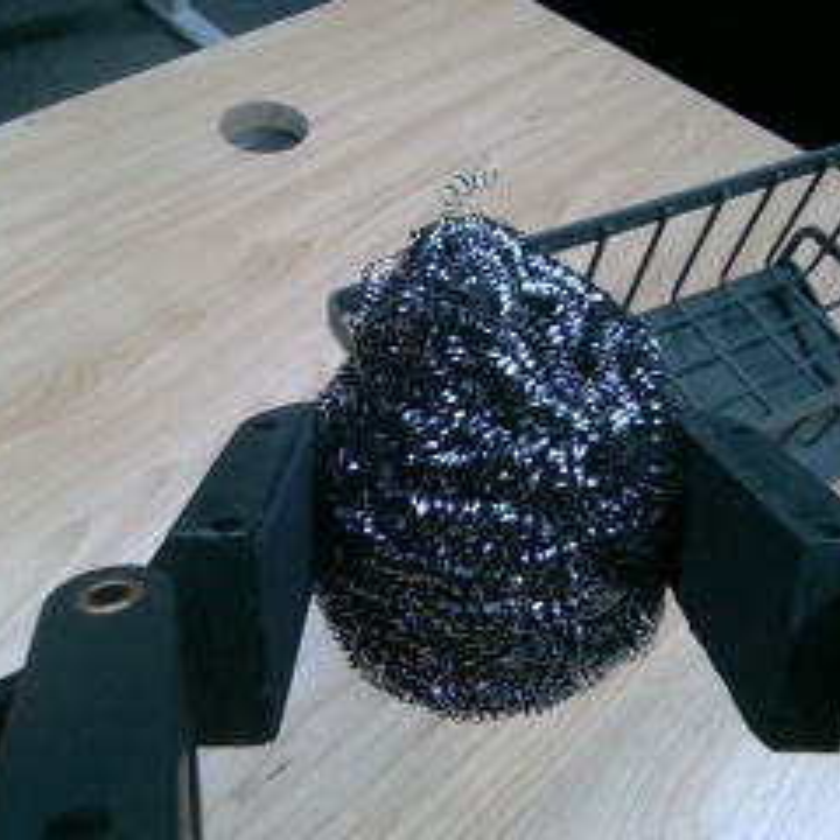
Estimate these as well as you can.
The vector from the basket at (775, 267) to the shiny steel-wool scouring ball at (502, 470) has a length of 0.306 m.
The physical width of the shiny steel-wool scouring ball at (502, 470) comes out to 0.043 m.
